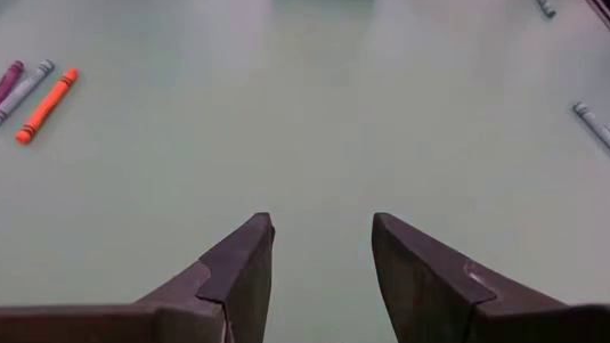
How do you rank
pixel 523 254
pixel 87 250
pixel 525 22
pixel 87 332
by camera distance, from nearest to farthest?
pixel 87 332 → pixel 87 250 → pixel 523 254 → pixel 525 22

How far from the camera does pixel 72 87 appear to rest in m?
0.313

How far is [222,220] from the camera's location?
0.254 meters

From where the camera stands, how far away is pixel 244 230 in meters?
0.093

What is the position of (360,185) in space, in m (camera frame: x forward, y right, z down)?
(0.285, 0.042, 0.010)

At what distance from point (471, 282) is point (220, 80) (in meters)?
0.310

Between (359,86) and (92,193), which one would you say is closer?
(92,193)

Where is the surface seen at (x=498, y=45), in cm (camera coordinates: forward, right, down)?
(42.0, 21.7, -14.2)

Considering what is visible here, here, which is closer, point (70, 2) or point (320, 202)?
point (320, 202)

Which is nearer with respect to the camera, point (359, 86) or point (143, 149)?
point (143, 149)

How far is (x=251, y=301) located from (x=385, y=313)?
173 mm

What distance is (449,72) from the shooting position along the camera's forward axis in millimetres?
381

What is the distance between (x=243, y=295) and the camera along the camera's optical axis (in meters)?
0.069

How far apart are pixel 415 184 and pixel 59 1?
41.5 cm

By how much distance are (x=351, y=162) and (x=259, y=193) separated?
0.079m

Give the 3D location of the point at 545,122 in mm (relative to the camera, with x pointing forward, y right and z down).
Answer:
(349, 222, -45)

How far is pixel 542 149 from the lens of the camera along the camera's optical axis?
12.93 inches

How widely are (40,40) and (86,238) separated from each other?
0.236m

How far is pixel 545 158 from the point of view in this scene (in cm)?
32.3

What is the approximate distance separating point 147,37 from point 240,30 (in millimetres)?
95

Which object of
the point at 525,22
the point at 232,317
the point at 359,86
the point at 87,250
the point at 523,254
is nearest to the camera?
the point at 232,317

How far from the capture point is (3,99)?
0.947ft

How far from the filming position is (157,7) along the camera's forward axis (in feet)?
1.312
